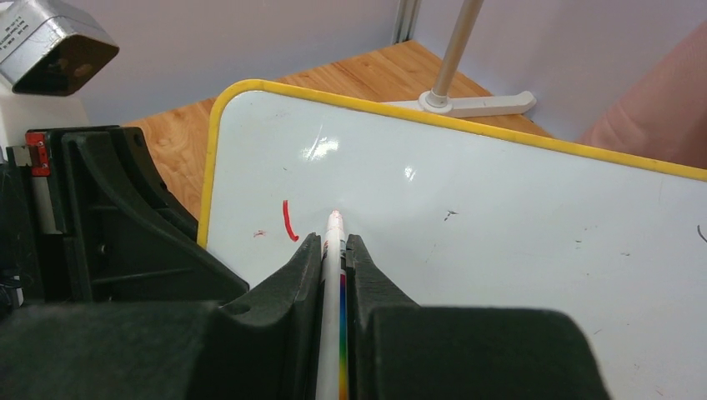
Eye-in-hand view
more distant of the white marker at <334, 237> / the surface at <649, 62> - The surface at <649, 62>.
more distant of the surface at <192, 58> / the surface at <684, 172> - The surface at <192, 58>.
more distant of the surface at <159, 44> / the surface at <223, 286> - The surface at <159, 44>.
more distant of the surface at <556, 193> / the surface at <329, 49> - The surface at <329, 49>.
